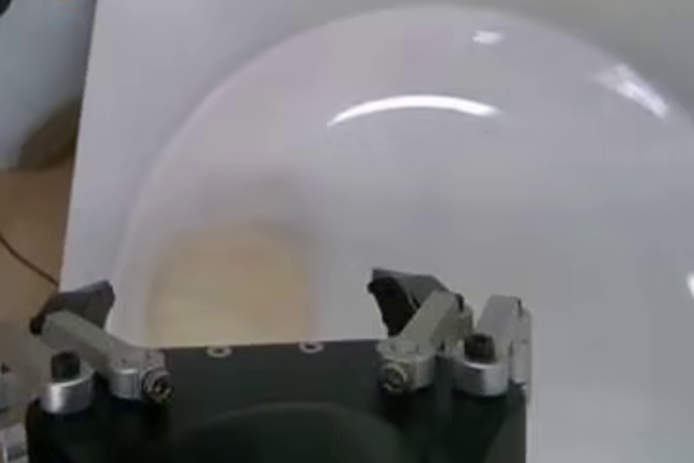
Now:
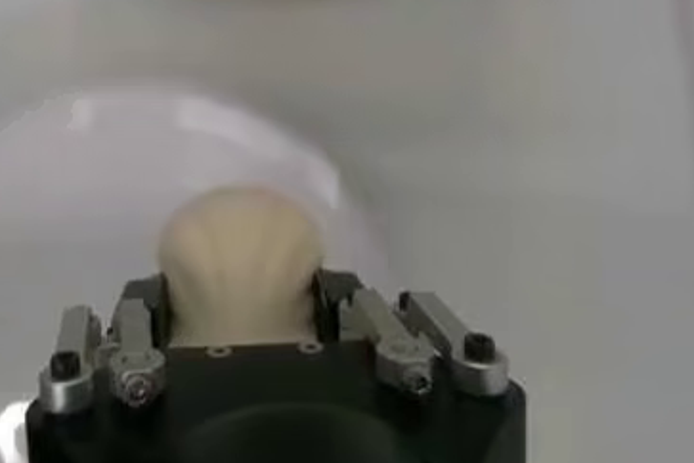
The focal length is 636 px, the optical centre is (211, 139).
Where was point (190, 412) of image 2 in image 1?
on the gripper
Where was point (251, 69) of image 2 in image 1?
out of view
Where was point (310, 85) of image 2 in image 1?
[660, 13]
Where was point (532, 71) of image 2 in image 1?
out of view
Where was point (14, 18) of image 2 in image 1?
out of view
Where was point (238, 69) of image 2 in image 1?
out of view
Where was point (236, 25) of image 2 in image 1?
out of view
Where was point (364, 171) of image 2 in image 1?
out of view
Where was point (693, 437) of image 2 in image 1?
out of view
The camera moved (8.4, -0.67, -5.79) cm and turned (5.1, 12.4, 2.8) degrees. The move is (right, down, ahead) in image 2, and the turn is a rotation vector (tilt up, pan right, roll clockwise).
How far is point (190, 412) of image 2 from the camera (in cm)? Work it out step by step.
Same point in image 1: it moves with the camera, so can't triangulate
Depth by eye: about 13.8 cm
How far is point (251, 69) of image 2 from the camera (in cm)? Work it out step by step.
Same point in image 1: out of view, so can't triangulate
Depth by eye: about 41.6 cm
